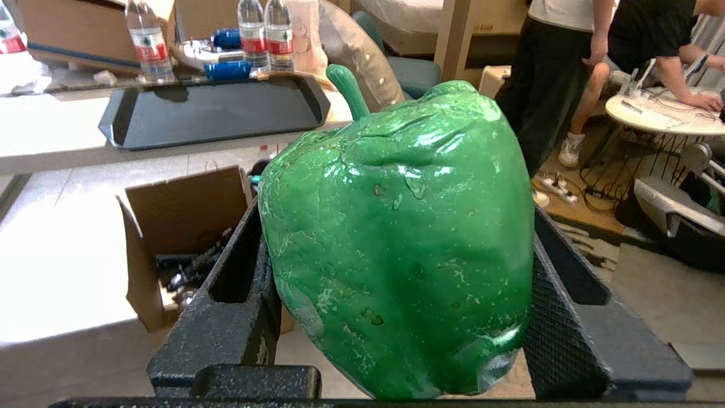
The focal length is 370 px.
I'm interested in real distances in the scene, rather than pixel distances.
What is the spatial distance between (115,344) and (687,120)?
8.911 ft

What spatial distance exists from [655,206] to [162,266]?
2179mm

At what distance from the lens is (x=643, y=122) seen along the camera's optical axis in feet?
5.981

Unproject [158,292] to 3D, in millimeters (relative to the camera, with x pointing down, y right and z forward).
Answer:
(322, -754, 1331)

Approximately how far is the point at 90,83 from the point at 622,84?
253.2 cm

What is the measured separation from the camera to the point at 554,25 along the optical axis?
4.882 ft

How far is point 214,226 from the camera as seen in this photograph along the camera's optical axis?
147.5 centimetres

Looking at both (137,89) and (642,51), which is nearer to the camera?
(137,89)

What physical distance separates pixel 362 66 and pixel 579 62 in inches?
40.47

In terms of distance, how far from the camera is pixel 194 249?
1.483 meters

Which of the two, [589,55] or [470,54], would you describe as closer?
[589,55]

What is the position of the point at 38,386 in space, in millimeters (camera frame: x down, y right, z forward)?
(568, -1018, 1133)

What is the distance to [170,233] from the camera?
1.405 m

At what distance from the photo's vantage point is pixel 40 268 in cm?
149.0

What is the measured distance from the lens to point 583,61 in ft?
4.936

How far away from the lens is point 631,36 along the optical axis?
2060 mm
